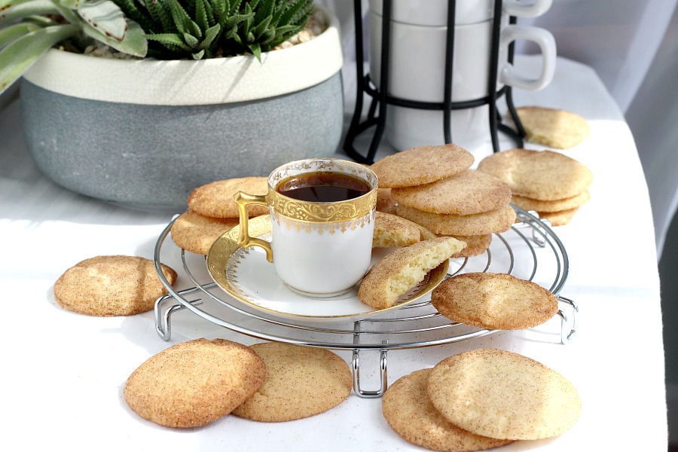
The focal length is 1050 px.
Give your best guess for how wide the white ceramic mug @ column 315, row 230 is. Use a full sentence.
Width-wise, the white ceramic mug @ column 315, row 230 comes in at 6.8 centimeters.
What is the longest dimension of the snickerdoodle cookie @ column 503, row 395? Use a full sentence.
Tip to tip, the snickerdoodle cookie @ column 503, row 395 measures about 7.5 centimeters.
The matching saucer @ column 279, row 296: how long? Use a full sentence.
The estimated length of the matching saucer @ column 279, row 296 is 12.3 centimeters.
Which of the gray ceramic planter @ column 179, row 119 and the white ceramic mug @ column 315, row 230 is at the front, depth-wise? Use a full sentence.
From the camera's viewpoint, the closer of the gray ceramic planter @ column 179, row 119 and the white ceramic mug @ column 315, row 230 is the white ceramic mug.
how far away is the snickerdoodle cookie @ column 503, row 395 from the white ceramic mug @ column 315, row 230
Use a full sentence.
The white ceramic mug @ column 315, row 230 and the snickerdoodle cookie @ column 503, row 395 are 13.2 centimeters apart.
